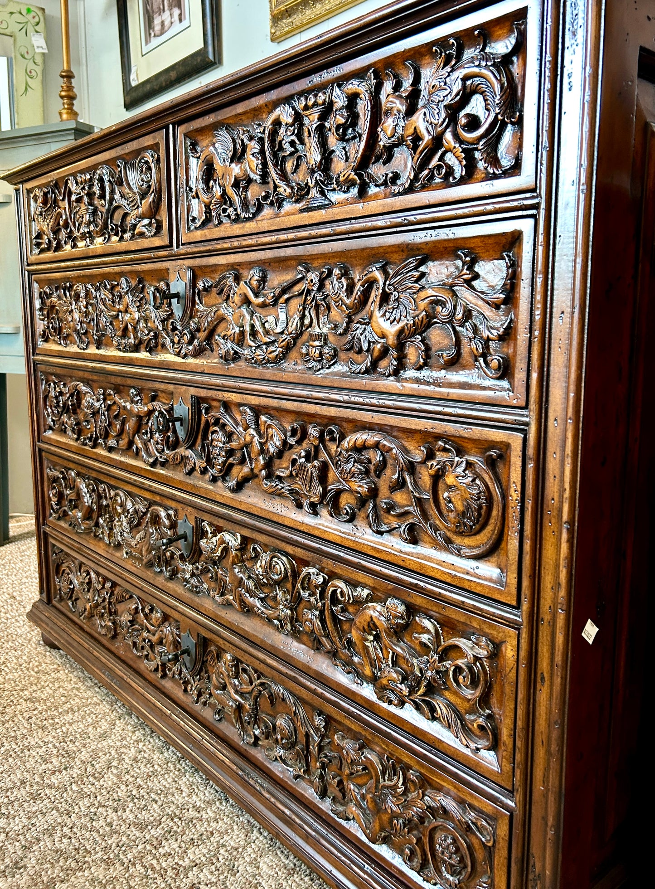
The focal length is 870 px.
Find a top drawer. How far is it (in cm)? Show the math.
Pixel: (100, 205)
Edges: (27, 237), (164, 177)
Span in pixels = √((164 - 27)² + (237 - 177)²) = 150 px
Actual span ≈ 29.0 cm
Distance = focal length × actual span / span in pixels = 870 × 29.0 / 150 = 168.2 cm
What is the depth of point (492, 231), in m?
1.004
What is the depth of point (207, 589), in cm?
152.7
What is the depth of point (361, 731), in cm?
122.7
